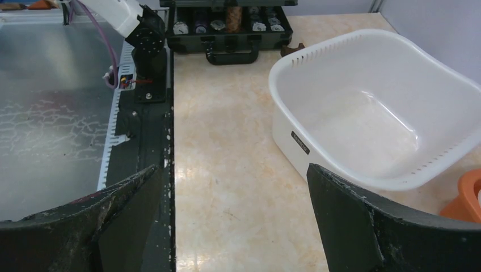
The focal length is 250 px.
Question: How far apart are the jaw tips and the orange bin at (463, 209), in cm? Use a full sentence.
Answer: The distance separating the orange bin at (463, 209) from the fingertips is 41.3 cm.

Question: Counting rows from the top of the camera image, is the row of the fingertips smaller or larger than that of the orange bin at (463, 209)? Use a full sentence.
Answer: The row number is smaller for the fingertips.

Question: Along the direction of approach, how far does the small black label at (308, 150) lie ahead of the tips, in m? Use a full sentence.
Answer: Only counting the approach direction, the small black label at (308, 150) is forward of the fingertip plane by 0.149 m.

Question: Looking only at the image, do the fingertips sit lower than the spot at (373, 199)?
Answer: No.

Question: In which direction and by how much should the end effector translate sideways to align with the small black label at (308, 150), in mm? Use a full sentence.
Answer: To line the gripper up with the small black label at (308, 150), it needs to move 109 mm to the right.

